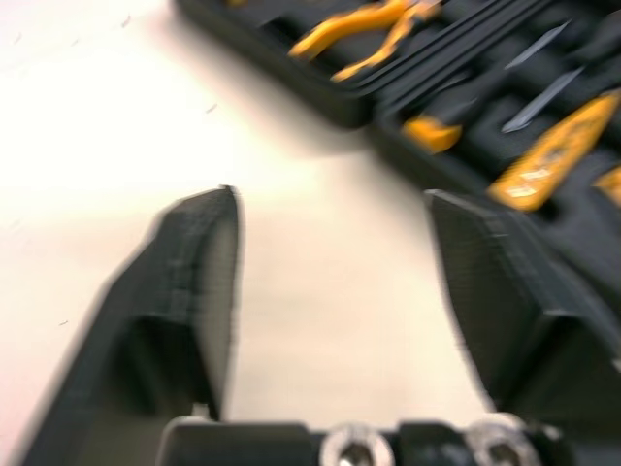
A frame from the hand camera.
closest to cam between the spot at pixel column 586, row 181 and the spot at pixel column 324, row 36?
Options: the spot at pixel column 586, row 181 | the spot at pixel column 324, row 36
the spot at pixel column 586, row 181
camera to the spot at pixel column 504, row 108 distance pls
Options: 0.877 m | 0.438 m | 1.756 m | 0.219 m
0.219 m
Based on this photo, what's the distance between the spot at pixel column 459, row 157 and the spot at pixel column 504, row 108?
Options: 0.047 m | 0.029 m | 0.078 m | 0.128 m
0.047 m
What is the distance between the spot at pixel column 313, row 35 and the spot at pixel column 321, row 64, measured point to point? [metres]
0.024 m
